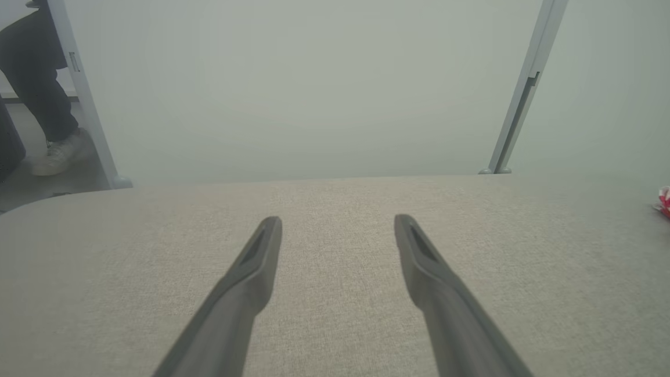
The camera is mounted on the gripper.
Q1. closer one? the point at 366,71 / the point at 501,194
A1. the point at 501,194

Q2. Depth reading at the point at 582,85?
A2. ~69.6 centimeters

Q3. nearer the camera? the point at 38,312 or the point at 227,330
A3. the point at 227,330

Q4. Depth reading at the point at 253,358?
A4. ~18.3 centimeters

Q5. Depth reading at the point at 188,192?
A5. ~37.1 centimeters

